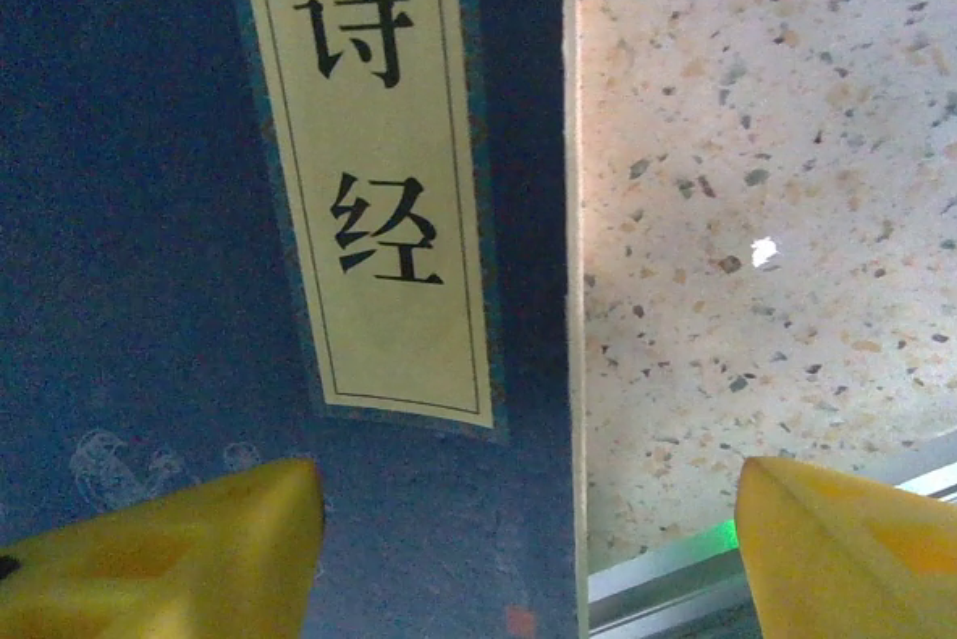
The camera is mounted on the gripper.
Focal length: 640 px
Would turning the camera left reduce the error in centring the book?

yes

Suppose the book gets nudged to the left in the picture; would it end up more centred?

no

